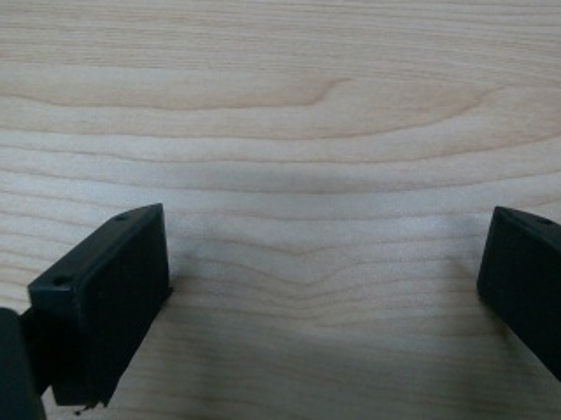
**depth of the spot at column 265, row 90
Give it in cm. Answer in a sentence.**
The spot at column 265, row 90 appears at a camera distance of 13.3 centimeters.

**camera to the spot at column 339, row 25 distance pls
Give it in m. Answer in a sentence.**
The range from the camera to the spot at column 339, row 25 is 0.148 meters.

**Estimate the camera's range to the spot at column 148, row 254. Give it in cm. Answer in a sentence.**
The distance from the camera to the spot at column 148, row 254 is 8.0 centimeters.

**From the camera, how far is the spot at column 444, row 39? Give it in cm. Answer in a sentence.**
The spot at column 444, row 39 sits 14.3 centimeters from the camera.

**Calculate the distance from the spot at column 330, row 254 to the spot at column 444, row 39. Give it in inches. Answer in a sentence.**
The actual distance between the spot at column 330, row 254 and the spot at column 444, row 39 is close to 3.9 inches.

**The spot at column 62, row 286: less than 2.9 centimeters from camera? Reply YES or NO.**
NO

